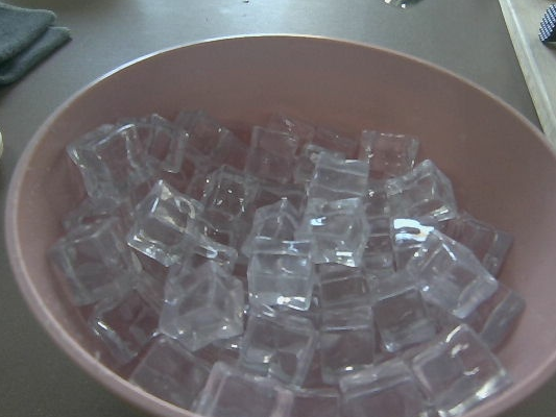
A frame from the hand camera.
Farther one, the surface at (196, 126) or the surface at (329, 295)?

the surface at (196, 126)

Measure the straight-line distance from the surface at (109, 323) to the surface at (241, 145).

109 millimeters

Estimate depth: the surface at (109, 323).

175 millimeters

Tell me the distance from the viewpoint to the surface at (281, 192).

229 millimeters

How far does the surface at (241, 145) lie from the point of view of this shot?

244 millimeters

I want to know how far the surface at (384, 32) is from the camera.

474 millimeters

